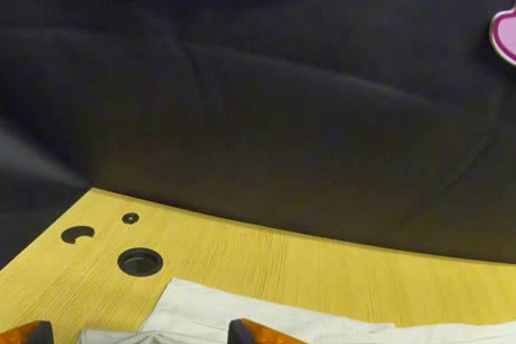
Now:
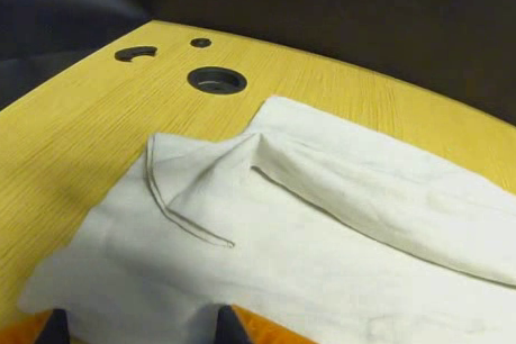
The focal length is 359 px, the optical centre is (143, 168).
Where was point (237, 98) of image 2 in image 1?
[154, 279]
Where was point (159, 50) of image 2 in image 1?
[96, 229]
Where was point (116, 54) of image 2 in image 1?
[63, 234]
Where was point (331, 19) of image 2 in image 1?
[235, 196]
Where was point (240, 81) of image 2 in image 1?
[158, 259]
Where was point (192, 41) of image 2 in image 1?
[123, 216]
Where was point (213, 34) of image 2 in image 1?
[140, 205]
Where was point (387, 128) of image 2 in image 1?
[272, 291]
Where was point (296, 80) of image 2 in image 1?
[203, 254]
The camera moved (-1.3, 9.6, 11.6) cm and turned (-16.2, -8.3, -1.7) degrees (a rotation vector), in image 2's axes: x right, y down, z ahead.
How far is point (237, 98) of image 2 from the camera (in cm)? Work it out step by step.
Match in image 1: (154, 279)
Lens distortion: too large to triangulate
Depth by eye ≈ 29.1 cm
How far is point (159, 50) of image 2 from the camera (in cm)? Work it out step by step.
Match in image 1: (96, 229)
Lens distortion: too large to triangulate
Depth by eye ≈ 37.5 cm
